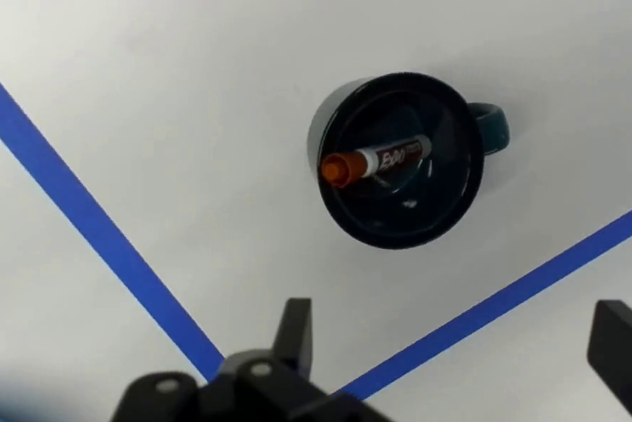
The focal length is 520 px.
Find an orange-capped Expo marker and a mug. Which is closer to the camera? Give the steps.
Orange-capped Expo marker: at (349, 166), depth ≈ 28.3 cm
Mug: at (396, 209), depth ≈ 36.7 cm
Depths: 28.3 < 36.7
Closer to the camera: orange-capped Expo marker
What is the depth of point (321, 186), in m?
0.302
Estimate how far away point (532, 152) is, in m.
0.415
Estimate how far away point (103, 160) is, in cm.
35.6
